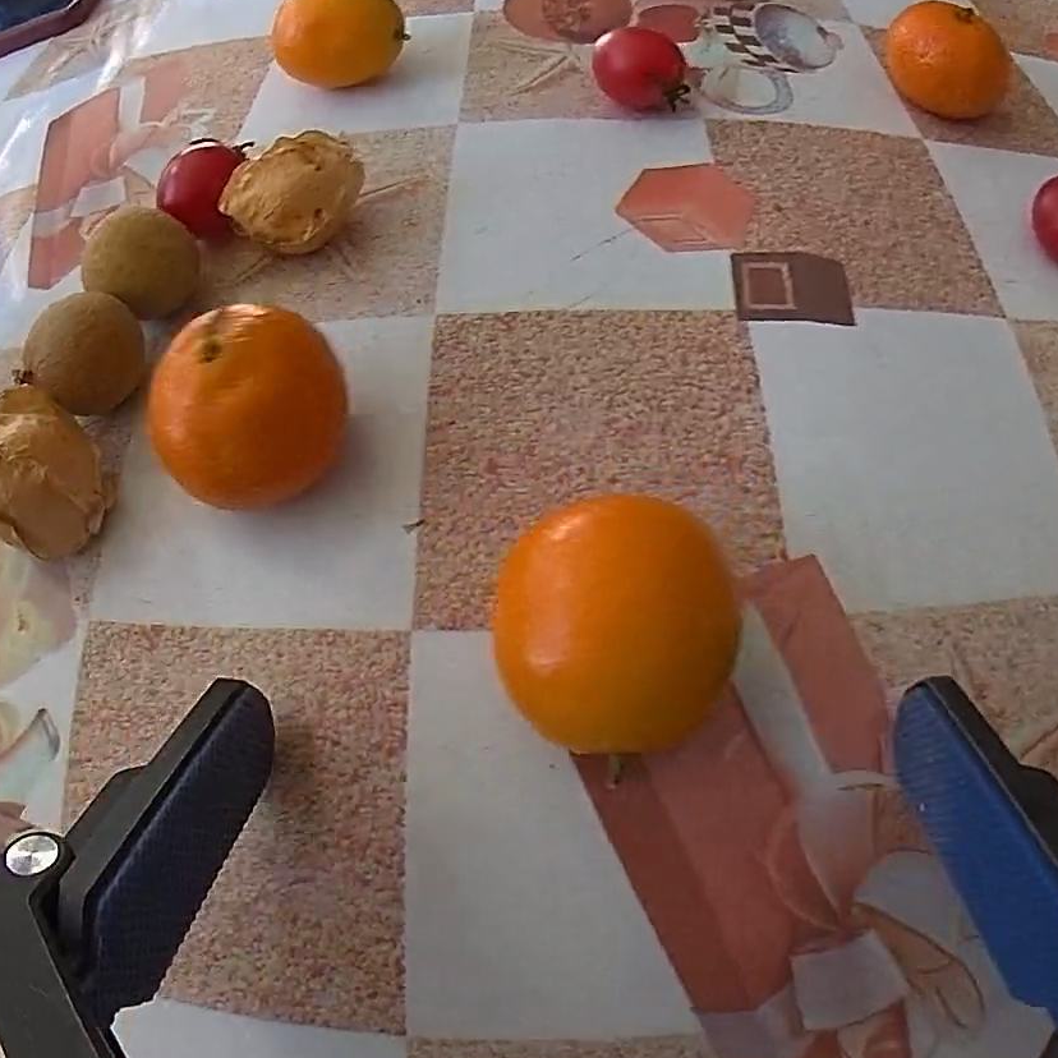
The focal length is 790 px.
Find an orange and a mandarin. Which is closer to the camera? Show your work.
Orange: pixel (615, 619), depth ≈ 9.6 cm
Mandarin: pixel (946, 59), depth ≈ 17.7 cm
Comparison: 9.6 < 17.7
Closer: orange
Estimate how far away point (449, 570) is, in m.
0.129
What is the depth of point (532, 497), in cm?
13.6
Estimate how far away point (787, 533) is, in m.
0.133
